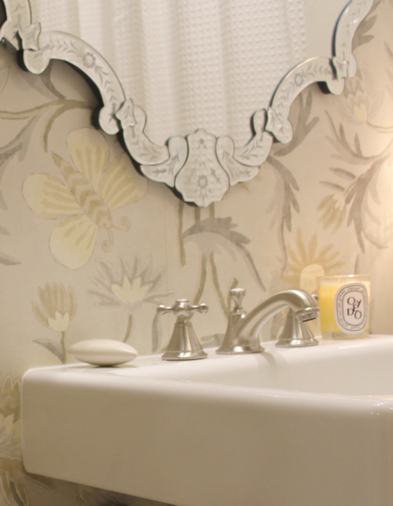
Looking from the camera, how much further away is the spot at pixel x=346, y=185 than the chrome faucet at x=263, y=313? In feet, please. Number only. 1.1
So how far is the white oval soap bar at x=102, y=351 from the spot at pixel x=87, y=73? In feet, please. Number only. 1.2
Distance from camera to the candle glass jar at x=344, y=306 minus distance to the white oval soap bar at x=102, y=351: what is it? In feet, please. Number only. 0.9
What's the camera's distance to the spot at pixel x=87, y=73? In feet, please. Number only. 4.1
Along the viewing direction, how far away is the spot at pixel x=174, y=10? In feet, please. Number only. 4.5
